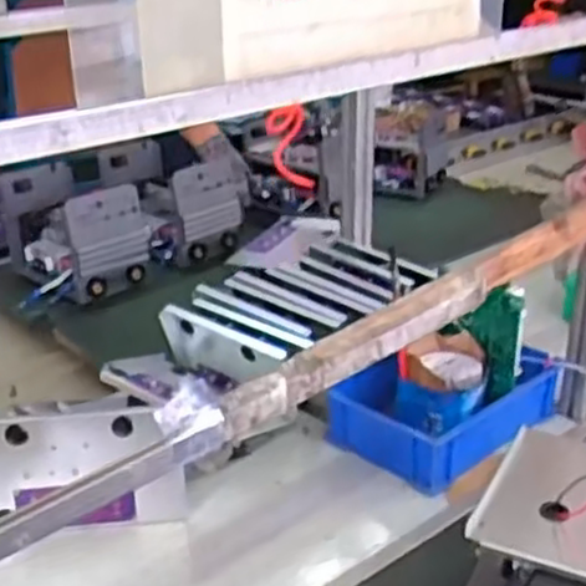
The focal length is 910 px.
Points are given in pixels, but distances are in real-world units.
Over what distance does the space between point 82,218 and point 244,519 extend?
2.384ft

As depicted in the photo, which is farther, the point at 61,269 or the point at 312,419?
the point at 61,269

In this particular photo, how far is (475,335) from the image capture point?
1.258 metres

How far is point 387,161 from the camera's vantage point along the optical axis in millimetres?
2338

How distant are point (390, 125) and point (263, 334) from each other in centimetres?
120.1

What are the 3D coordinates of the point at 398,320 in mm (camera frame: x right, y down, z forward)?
(104, 27, 903)

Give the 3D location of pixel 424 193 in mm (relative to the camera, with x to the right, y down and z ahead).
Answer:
(333, -250, 2328)

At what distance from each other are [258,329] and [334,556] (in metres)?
0.372

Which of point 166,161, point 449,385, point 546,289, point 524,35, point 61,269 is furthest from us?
point 166,161

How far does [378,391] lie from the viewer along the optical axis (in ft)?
3.963

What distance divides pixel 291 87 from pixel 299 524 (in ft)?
1.918

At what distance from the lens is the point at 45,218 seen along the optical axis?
1816 millimetres

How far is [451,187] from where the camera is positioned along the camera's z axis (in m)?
2.349

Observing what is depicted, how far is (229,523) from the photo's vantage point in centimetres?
110.7

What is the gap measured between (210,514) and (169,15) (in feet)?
2.197

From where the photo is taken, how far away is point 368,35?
77.6 cm

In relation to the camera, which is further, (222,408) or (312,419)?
(312,419)

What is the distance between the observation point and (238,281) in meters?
1.428

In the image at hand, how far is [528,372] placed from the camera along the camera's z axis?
1.312 m

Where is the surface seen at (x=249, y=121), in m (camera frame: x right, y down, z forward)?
(-0.104, -0.405, 2.188)

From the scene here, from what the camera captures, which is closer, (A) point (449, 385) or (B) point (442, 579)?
(B) point (442, 579)

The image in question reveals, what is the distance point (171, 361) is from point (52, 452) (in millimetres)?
349

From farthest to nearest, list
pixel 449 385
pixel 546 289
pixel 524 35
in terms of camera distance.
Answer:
pixel 546 289, pixel 449 385, pixel 524 35
